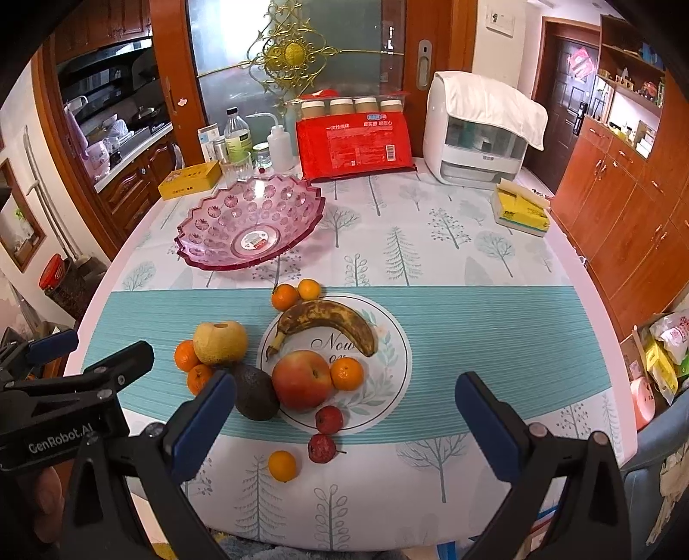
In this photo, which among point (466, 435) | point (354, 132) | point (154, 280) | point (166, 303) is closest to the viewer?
point (466, 435)

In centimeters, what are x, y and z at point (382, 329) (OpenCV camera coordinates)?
(5.2, 4.5, 36.1)

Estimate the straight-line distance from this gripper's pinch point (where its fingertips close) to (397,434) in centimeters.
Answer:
20.2

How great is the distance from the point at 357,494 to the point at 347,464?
3.9cm

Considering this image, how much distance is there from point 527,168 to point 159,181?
3.533 metres

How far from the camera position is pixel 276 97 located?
23.44 inches

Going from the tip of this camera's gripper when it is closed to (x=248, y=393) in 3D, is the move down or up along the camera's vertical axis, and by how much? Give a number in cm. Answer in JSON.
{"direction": "down", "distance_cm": 6.8}

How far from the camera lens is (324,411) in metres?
0.271

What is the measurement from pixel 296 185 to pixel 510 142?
53.4 centimetres

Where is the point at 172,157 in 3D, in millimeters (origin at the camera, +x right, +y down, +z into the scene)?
(-1277, -1029, 1426)

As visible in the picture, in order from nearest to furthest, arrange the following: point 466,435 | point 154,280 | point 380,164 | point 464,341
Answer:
point 466,435
point 464,341
point 154,280
point 380,164

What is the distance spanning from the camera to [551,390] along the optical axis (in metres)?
0.286

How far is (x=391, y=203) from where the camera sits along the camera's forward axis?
0.542 meters

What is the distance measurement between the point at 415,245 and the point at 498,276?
0.544 feet

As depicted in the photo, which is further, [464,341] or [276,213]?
[276,213]

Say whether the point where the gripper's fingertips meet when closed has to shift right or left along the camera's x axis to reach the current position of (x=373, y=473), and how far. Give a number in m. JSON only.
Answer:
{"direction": "right", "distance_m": 0.031}

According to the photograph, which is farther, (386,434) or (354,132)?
(354,132)

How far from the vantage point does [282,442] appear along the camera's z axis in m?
0.271

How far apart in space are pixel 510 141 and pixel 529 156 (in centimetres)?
260.9

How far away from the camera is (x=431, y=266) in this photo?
43.1 cm

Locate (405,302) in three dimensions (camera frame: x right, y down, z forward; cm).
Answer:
(9.0, 0.9, 38.7)

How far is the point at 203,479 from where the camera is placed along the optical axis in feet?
0.760

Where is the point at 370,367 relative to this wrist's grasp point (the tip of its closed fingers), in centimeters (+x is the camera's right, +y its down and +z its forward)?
(3.1, 5.4, 19.9)

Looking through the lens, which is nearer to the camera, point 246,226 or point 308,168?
point 246,226

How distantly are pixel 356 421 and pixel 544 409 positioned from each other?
0.896 feet

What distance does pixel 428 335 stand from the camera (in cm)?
35.4

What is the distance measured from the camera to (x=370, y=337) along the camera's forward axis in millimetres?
328
